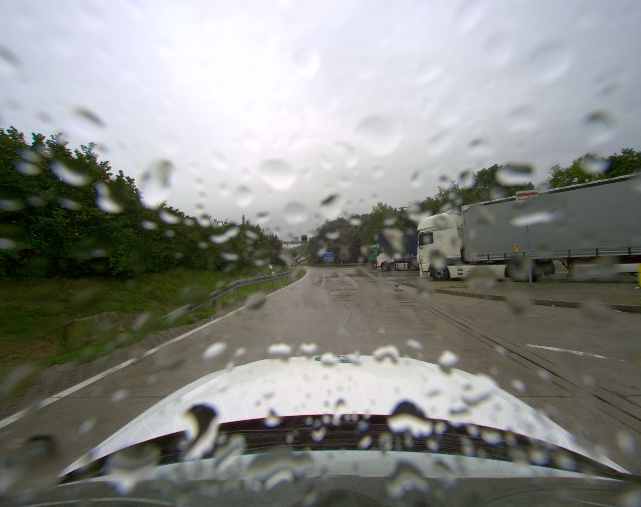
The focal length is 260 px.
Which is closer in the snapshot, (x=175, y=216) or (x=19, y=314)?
(x=19, y=314)

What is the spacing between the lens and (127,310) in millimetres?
8688

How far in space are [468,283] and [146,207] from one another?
1487 cm

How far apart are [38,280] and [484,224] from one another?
17.2 m

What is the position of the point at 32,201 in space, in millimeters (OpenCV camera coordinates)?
(-8074, -1442, 7639)

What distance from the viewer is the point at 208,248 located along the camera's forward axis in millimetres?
15948

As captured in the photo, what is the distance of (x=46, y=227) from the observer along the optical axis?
820cm

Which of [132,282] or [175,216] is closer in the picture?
[132,282]

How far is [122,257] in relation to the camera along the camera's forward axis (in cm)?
984

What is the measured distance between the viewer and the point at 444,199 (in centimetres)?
3397

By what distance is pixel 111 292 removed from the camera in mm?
9112

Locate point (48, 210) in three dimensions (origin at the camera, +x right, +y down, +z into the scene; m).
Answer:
(-8.30, -1.27, 8.29)

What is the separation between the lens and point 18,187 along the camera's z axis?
7.41m

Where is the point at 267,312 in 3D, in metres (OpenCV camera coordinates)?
(-1.57, 1.75, 7.77)

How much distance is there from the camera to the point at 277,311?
7.82 m

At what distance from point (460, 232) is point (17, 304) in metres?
17.7

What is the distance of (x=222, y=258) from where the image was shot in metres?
17.2

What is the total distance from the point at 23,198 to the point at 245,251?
14098 millimetres

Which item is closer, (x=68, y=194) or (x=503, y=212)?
(x=68, y=194)

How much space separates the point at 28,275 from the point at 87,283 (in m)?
1.49

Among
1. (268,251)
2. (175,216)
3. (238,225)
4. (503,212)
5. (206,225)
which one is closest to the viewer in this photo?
(503,212)

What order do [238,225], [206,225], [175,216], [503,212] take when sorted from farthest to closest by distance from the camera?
[238,225]
[206,225]
[175,216]
[503,212]

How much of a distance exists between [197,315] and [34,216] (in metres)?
5.54
